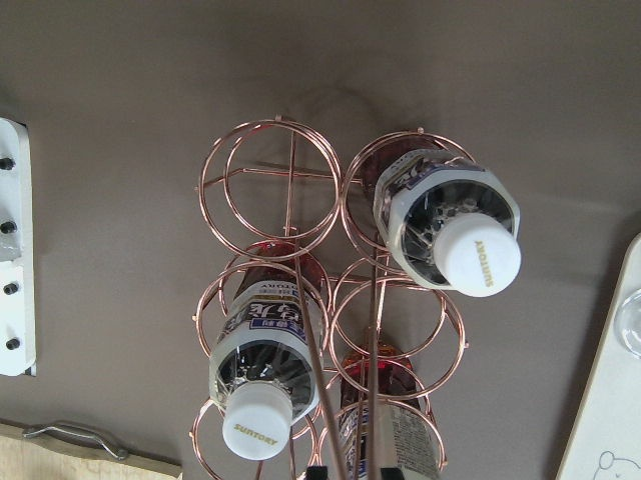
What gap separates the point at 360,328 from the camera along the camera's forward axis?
42.6cm

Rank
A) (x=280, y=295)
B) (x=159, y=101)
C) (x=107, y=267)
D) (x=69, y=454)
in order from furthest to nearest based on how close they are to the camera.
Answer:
(x=69, y=454) → (x=107, y=267) → (x=159, y=101) → (x=280, y=295)

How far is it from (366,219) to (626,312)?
230 mm

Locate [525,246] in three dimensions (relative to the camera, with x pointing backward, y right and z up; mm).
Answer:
(-388, 170, -3)

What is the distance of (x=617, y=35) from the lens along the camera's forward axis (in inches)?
13.41

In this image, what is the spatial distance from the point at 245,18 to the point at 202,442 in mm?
406

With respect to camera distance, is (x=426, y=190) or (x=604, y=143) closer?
(x=426, y=190)

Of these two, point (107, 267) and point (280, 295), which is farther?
point (107, 267)

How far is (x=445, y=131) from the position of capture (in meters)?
0.37

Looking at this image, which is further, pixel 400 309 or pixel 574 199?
pixel 400 309

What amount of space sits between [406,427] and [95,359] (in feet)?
1.08

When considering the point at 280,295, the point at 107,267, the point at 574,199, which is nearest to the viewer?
the point at 280,295

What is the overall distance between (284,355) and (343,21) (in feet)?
0.87

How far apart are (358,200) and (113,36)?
0.25m

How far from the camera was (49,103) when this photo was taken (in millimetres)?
413

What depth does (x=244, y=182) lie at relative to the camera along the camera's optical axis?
40.7 cm

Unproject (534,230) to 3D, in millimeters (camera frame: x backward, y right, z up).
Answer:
(-384, 176, 10)

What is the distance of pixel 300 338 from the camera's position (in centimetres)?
25.0

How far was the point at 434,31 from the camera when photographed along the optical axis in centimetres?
35.7

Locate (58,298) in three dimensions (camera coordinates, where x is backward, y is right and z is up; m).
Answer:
(-0.462, -0.260, -0.055)

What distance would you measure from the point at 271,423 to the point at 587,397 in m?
0.33

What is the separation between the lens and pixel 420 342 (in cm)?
42.2

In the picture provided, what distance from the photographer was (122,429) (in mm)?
491
